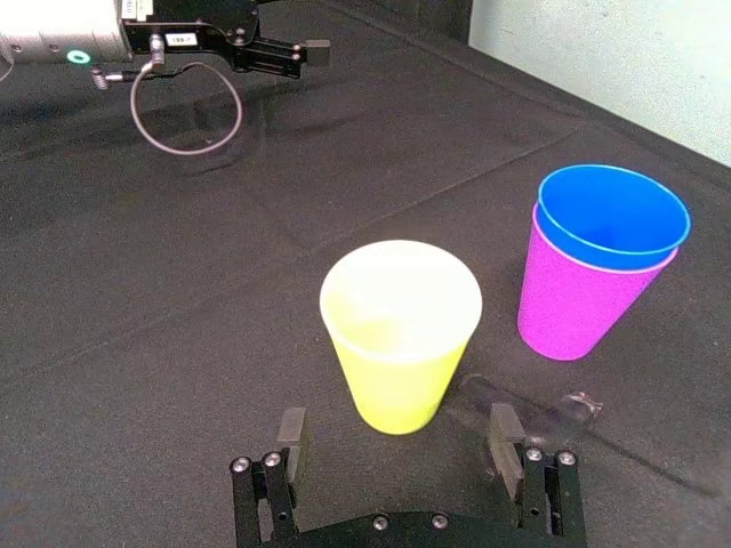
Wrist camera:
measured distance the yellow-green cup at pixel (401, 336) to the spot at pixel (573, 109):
363 mm
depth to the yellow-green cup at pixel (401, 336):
213 mm
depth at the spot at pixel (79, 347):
263 mm
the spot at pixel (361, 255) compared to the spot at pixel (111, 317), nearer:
The spot at pixel (361, 255)
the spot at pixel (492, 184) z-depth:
366 mm
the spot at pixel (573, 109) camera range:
449 mm
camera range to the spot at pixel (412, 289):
201 mm
